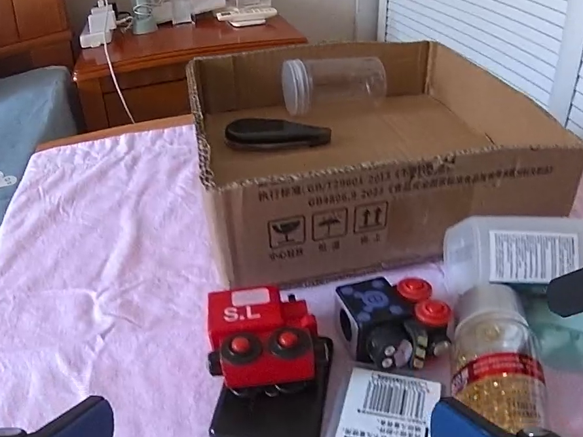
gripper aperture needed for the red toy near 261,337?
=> I'd estimate 4.8 cm.
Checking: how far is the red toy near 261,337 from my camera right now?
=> Maybe 22.0 cm.
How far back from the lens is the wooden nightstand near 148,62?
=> Roughly 85.4 cm from the viewpoint.
